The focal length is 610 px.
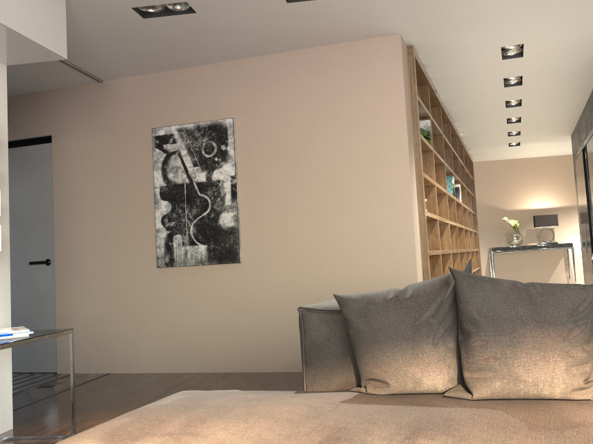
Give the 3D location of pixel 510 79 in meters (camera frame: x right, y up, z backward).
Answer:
(2.13, 1.42, -5.87)

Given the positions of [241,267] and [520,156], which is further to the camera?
[520,156]

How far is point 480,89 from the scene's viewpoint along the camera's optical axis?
617 cm

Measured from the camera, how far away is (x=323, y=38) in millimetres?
4561

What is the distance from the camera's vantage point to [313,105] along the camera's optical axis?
4.73 meters

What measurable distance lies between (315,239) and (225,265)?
0.79 meters

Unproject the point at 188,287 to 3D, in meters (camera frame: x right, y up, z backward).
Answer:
(-0.87, -0.53, -5.05)

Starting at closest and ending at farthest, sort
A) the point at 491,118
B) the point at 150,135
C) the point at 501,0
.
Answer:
the point at 501,0 → the point at 150,135 → the point at 491,118

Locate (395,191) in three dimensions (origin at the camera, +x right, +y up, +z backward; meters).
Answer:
(0.74, 0.23, -4.48)

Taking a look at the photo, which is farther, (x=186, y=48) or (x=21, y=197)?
(x=21, y=197)

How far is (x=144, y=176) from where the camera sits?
5.25 m

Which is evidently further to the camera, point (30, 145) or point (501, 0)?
point (30, 145)

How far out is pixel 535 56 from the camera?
5.14 meters

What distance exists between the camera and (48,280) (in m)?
5.61

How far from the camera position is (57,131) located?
5585 mm

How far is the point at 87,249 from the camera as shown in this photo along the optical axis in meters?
5.42

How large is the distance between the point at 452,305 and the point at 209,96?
364 cm

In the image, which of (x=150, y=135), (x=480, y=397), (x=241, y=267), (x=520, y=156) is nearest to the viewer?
(x=480, y=397)

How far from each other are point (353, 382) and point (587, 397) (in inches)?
29.7

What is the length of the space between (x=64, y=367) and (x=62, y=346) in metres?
0.18

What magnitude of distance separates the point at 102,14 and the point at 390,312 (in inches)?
121

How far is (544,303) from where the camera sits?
1.75 metres

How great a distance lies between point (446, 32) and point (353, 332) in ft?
10.7
